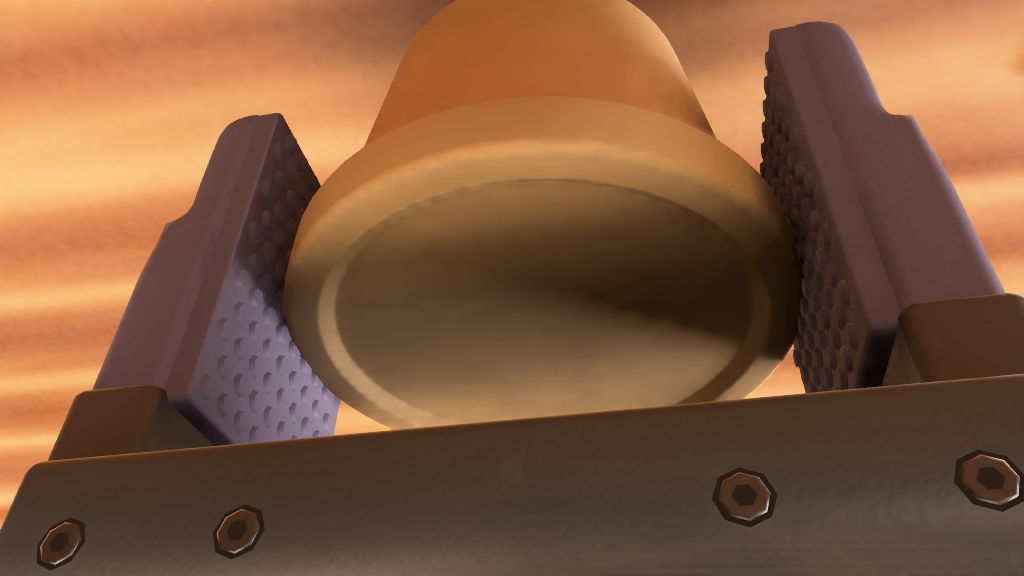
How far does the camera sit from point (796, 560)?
57 mm

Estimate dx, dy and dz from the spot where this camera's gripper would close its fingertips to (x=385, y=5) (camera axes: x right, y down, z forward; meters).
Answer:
(-0.030, -0.038, 0.032)

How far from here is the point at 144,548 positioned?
0.070 m

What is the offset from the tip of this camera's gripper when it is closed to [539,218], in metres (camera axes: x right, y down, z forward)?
(0.000, 0.012, -0.033)

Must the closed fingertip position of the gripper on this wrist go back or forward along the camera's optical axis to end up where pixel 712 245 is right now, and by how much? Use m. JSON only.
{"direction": "back", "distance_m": 0.030}

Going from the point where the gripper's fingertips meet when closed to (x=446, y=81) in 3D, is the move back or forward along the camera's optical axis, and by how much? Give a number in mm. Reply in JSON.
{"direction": "back", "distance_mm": 22}

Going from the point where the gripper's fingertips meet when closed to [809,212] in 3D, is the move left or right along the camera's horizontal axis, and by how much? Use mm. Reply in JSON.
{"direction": "right", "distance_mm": 33}

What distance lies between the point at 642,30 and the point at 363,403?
0.075 meters

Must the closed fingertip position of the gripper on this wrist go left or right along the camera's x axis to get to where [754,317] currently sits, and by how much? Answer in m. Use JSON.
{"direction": "right", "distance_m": 0.031}

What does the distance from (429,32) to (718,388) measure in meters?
0.074

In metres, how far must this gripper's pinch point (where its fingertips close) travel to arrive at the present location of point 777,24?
0.071

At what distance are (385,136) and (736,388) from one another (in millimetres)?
67

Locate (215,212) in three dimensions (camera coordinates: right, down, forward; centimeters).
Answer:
(-4.1, -1.0, 10.8)

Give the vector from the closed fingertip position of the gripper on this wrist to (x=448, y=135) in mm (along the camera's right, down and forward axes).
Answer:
(-11, 3, -41)

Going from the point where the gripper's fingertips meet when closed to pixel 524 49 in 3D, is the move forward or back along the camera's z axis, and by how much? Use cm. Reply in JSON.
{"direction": "back", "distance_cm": 2.2}

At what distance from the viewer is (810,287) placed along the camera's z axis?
101 mm

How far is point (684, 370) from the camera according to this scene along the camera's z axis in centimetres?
12.2

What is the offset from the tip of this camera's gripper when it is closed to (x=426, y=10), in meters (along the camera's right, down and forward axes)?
(-0.022, -0.037, 0.032)

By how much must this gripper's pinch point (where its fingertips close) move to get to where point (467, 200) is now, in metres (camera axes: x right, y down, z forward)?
(-0.009, 0.010, -0.035)

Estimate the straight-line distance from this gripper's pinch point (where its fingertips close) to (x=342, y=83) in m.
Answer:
0.068
